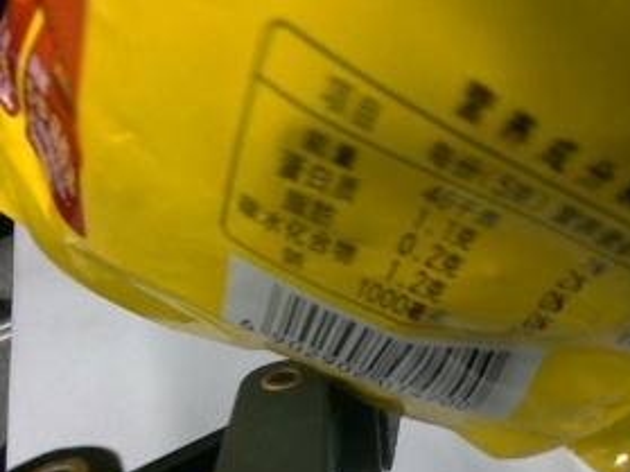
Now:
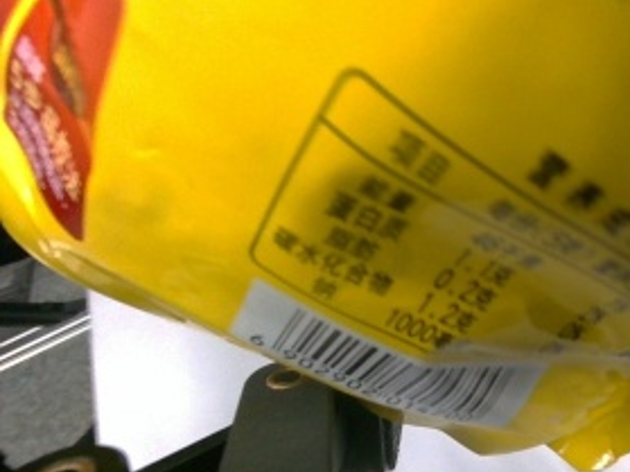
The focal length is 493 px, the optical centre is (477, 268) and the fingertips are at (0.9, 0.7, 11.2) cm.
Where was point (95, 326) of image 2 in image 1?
[17, 338]
